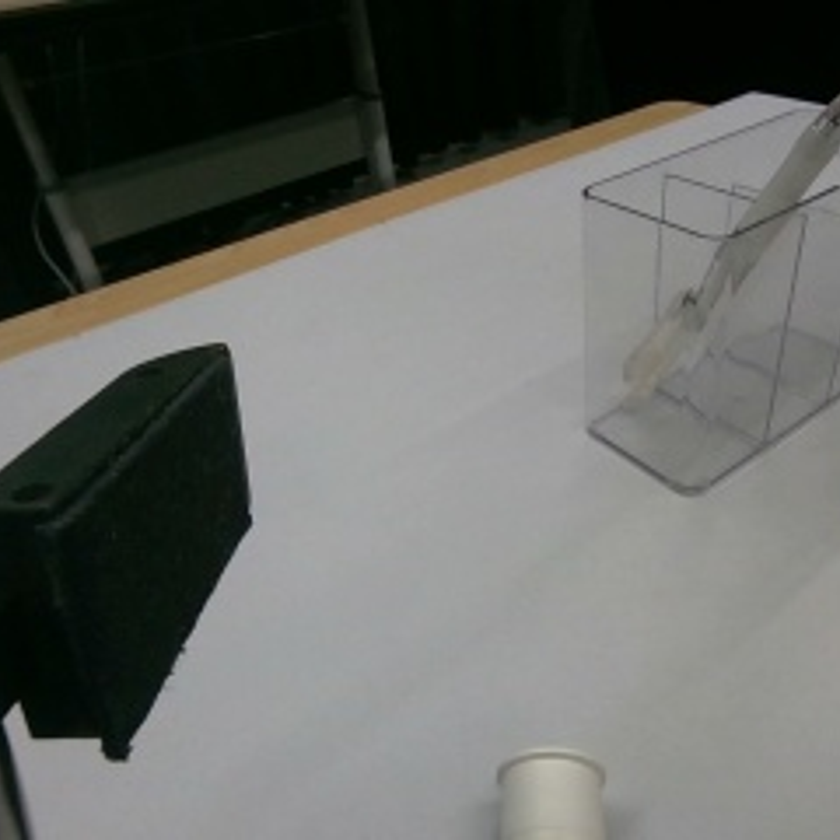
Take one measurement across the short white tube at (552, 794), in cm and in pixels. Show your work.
Physical span ≈ 2.4 cm
Opposite edges: (502, 794), (603, 794)
Span in pixels = 603 − 502 = 101 px
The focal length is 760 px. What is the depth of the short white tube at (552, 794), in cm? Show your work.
Distance = focal length × physical span ÷ span in pixels = 760 × 2.4 ÷ 101 = 18.1 cm
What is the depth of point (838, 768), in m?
0.198
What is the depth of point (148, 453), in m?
0.077
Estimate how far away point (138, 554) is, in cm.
7.6
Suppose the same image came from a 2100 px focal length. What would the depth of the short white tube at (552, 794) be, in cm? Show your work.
Distance = focal length × physical span ÷ span in pixels = 2100 × 2.4 ÷ 101 = 49.9 cm
